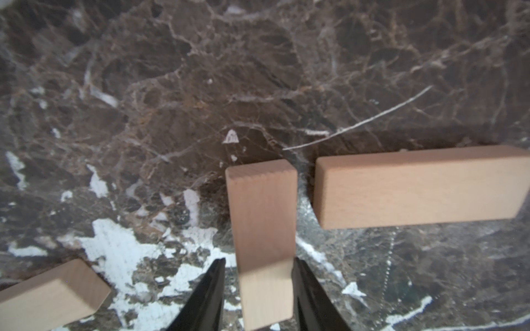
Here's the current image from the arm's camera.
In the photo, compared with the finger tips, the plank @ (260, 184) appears higher.
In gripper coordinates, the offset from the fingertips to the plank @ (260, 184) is 0.000 metres right, 0.047 metres up and 0.003 metres forward.
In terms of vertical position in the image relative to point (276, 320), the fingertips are further up.
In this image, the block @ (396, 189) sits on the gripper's right.
